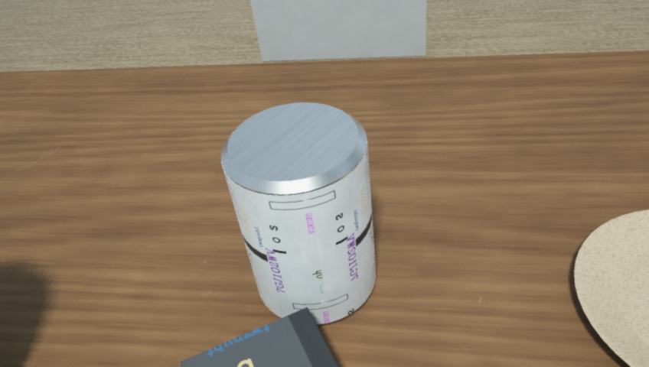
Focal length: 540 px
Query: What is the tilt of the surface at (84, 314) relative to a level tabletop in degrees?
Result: 0°
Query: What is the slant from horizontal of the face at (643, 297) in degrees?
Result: 0°
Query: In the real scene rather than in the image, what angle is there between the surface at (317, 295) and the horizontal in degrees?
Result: 90°
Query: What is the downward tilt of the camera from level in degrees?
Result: 40°
